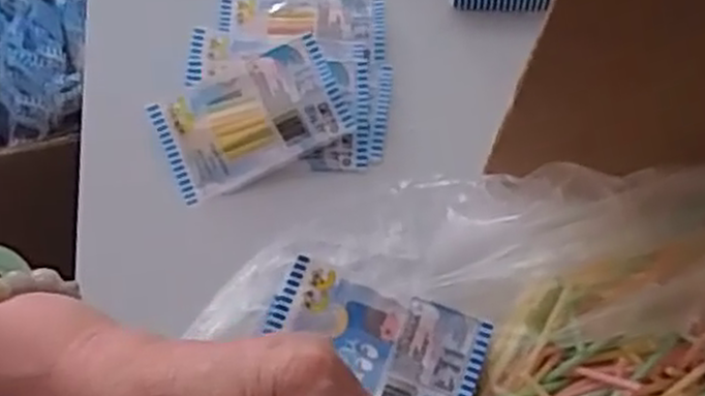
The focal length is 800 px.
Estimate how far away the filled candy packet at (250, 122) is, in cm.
45.6
